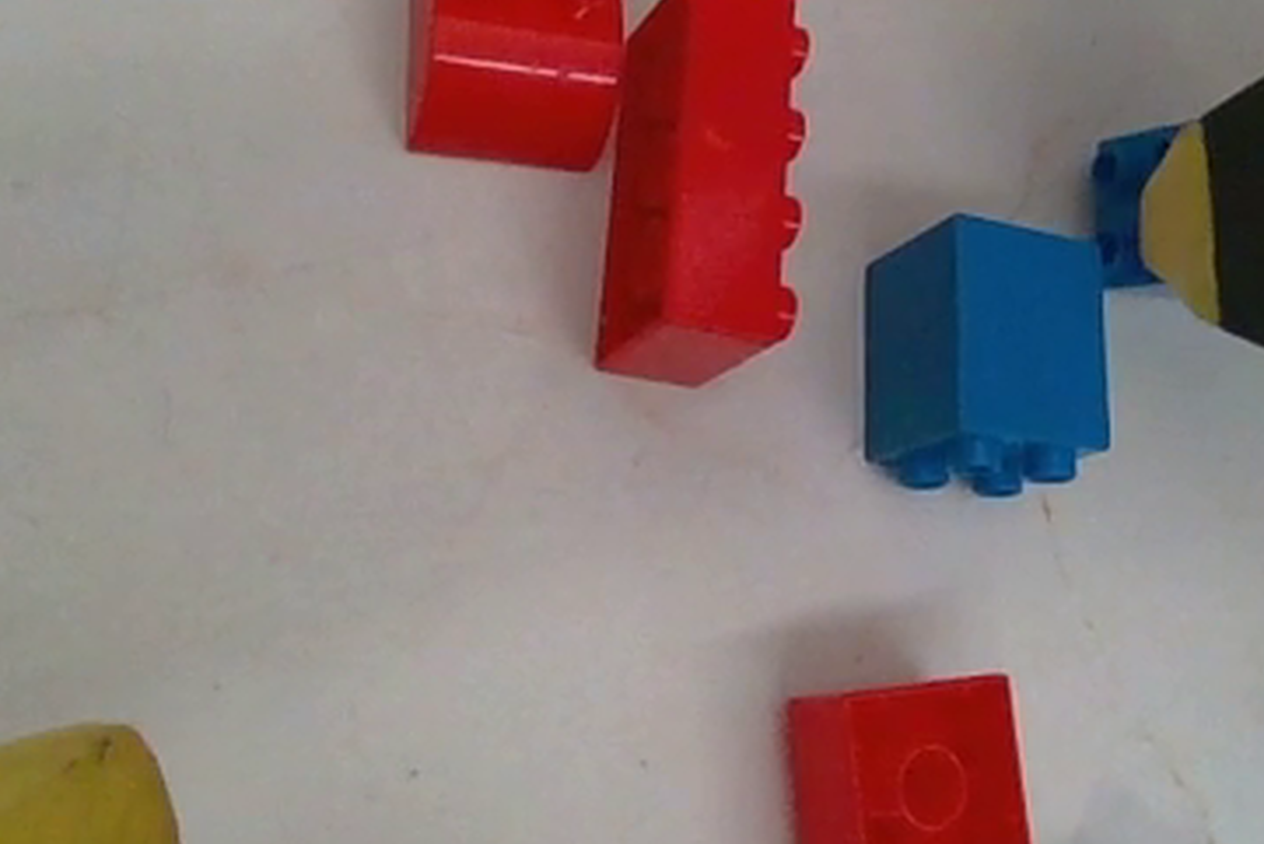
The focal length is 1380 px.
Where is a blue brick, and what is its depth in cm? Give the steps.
Location: (982, 316)
Edge pixels: (866, 355), (1104, 355)
Apparent size = 1104 - 866 = 238 px
Actual size ≈ 4.3 cm
Distance = focal length · actual size / apparent size = 1380 · 4.3 / 238 = 24.9 cm
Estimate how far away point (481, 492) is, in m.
0.216
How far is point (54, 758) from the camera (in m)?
0.086
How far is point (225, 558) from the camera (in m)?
0.195
